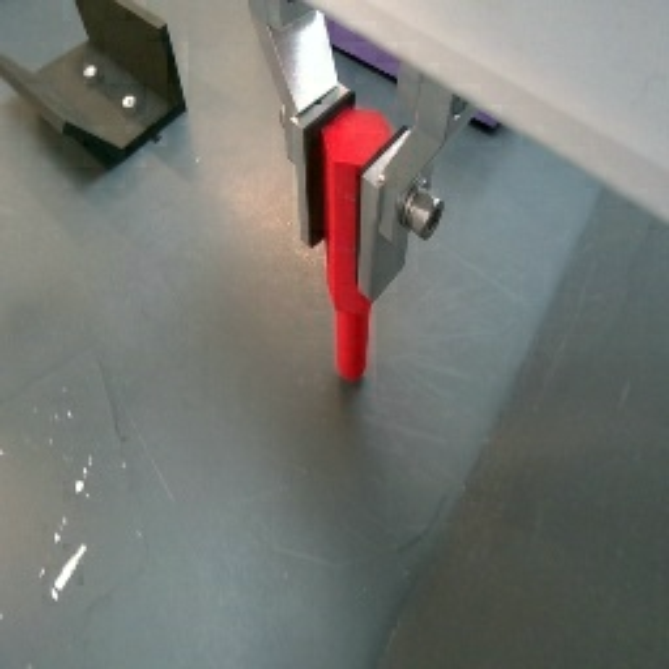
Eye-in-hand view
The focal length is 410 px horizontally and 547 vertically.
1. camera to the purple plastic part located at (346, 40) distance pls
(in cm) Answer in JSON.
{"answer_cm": 32.9}
